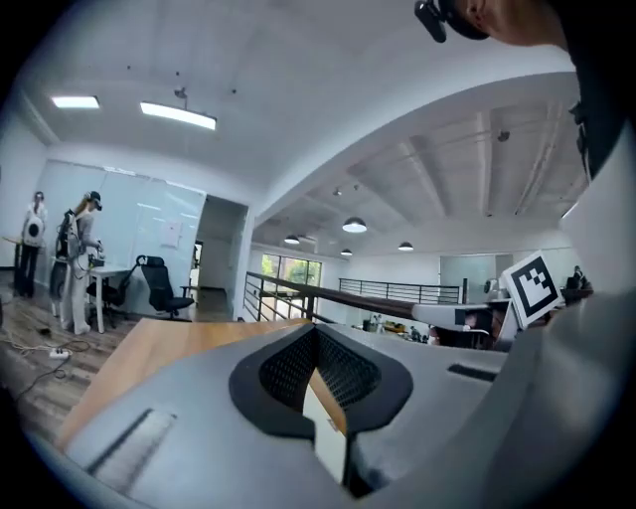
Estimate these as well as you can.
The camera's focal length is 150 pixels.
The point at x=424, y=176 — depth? Roughly 295.1 cm.
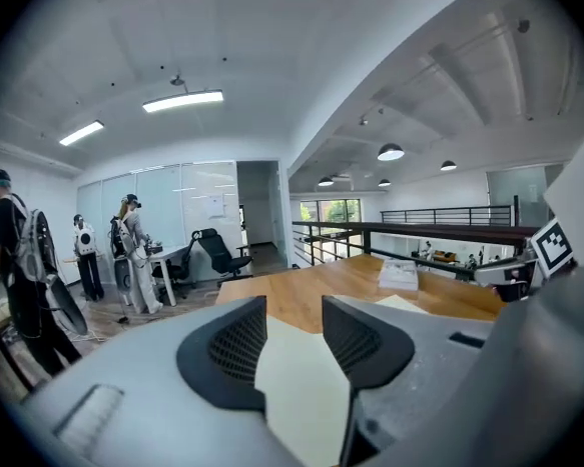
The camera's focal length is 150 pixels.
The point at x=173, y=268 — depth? Roughly 214.8 cm.
